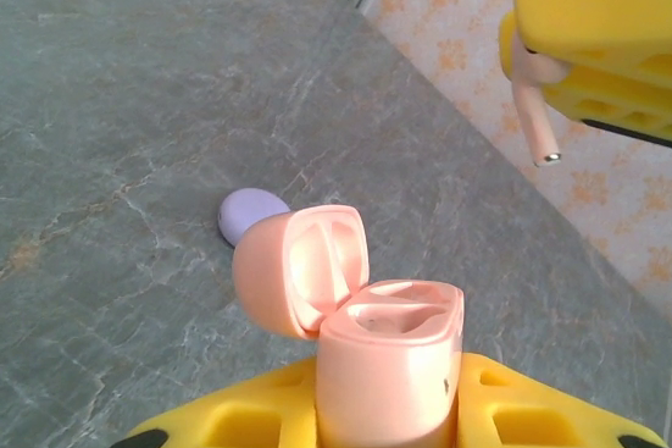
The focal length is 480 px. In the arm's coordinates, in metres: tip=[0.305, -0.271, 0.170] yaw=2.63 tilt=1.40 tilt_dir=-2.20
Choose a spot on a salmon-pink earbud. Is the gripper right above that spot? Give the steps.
Salmon-pink earbud: pixel (533, 104)
Going straight down, the gripper lands at: (390, 381)
Gap right in the image ≈ 0.007 m
Gap up in the image ≈ 0.046 m
Image right, in the arm's axes = (cos(yaw), sin(yaw)) = (cos(2.63), sin(2.63)) = (-0.872, 0.490)
Image up, in the arm's axes = (-sin(yaw), cos(yaw)) = (-0.490, -0.872)
Move = gap right × image right + gap up × image up = 0.007 × (-0.872, 0.490) + 0.046 × (-0.490, -0.872) = (-0.029, -0.037) m
Goal = tip + move = (0.305, -0.271) + (-0.029, -0.037) = (0.276, -0.308) m
Length of the move = √((-0.029)² + (-0.037)²) = 0.047 m
Lined up (within 0.02 m)? 0.047 ≥ 0.02, so no
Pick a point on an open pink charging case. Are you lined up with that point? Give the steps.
Open pink charging case: pixel (388, 354)
Going straight down, the gripper lands at: (390, 381)
Gap right in the image ≈ -0.016 m
Gap up in the image ≈ -0.014 m, after correcting for the viewing angle (in raw pixels, the point is above the landing spot)
Image right, in the arm's axes = (cos(yaw), sin(yaw)) = (cos(2.63), sin(2.63)) = (-0.872, 0.490)
Image up, in the arm's axes = (-sin(yaw), cos(yaw)) = (-0.490, -0.872)
Move = gap right × image right + gap up × image up = -0.016 × (-0.872, 0.490) + (-0.014) × (-0.490, -0.872) = (0.021, 0.004) m
Goal = tip + move = (0.305, -0.271) + (0.021, 0.004) = (0.326, -0.267) m
Length of the move = √(0.021² + 0.004²) = 0.021 m
Lined up (within 0.02 m)? 0.021 ≥ 0.02, so no
